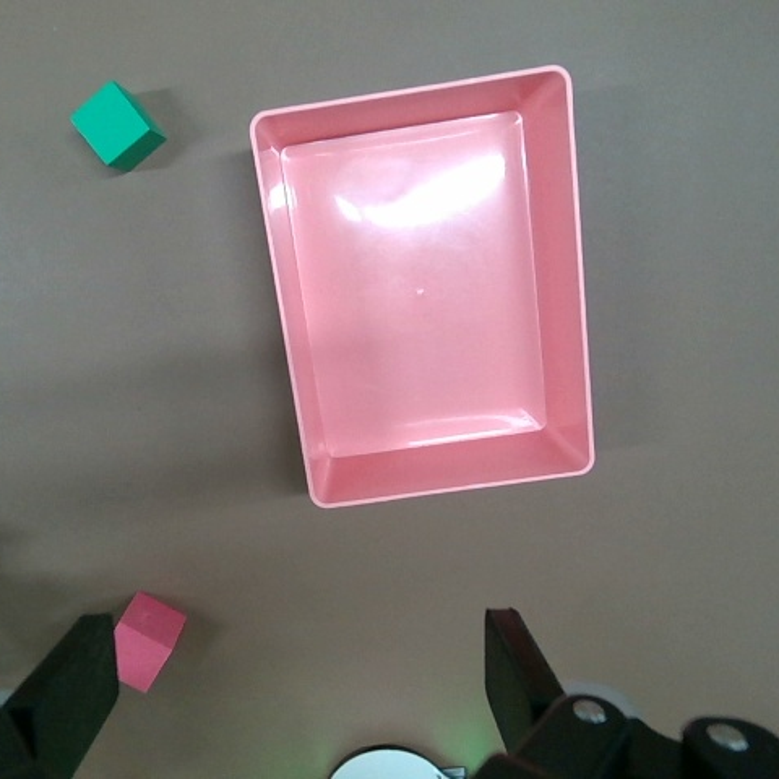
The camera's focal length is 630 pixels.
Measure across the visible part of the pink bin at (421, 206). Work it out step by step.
True size ≈ 32.3 cm
Edges: (408, 90), (470, 488)
Size in the image = sqrt((470 - 408)^2 + (488 - 90)^2) = 403 px
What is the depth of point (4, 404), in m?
0.62
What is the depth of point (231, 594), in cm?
66.8
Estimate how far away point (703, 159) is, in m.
0.56
